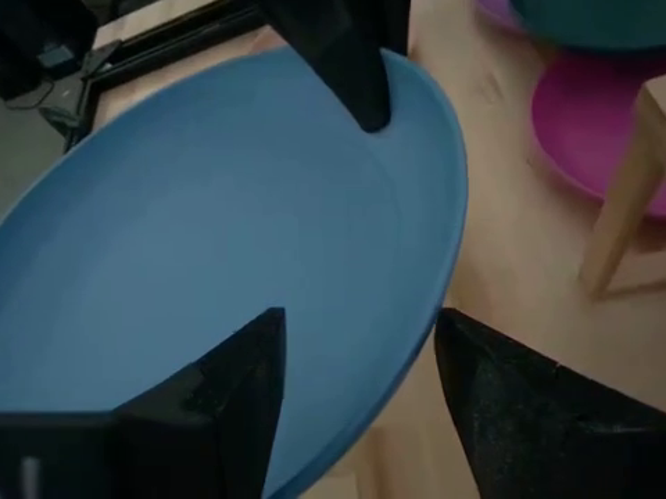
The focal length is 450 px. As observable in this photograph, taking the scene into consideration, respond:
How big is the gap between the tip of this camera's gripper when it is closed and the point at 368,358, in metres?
0.015

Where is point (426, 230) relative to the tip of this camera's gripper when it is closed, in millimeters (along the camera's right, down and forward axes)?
(18, -25, 17)

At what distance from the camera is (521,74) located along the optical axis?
414 millimetres

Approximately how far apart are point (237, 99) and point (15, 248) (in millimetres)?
113

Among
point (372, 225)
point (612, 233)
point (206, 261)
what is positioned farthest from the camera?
point (612, 233)

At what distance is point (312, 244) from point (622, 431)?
11.9cm

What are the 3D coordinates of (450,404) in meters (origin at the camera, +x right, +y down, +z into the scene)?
(0.025, 0.034, 0.097)

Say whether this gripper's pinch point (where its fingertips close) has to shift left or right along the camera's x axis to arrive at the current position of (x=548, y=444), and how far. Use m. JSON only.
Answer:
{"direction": "right", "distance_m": 0.022}

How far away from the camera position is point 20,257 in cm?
18.4

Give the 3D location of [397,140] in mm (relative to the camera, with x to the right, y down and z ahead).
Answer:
(22, -37, 152)

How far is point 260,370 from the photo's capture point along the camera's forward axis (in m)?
0.077

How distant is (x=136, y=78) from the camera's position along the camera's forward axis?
2.078 ft

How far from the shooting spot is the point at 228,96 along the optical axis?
195 mm

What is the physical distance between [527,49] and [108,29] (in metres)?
0.655

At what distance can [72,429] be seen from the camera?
0.112 ft

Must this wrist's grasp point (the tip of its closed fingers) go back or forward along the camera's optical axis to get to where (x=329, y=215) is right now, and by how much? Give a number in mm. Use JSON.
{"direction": "forward", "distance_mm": 52}

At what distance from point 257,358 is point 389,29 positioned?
0.457ft

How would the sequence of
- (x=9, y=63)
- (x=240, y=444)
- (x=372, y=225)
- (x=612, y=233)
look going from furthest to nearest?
1. (x=9, y=63)
2. (x=612, y=233)
3. (x=372, y=225)
4. (x=240, y=444)

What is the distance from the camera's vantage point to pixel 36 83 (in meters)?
2.880

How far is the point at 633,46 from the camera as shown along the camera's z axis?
1.119 feet

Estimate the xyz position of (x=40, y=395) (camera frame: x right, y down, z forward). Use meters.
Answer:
(-0.103, 0.052, 0.155)

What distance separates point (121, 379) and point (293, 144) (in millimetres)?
108

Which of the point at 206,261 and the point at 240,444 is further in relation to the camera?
the point at 206,261

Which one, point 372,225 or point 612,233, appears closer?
point 372,225

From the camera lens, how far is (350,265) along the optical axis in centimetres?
14.7

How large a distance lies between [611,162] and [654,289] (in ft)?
0.333

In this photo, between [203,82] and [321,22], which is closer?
[321,22]
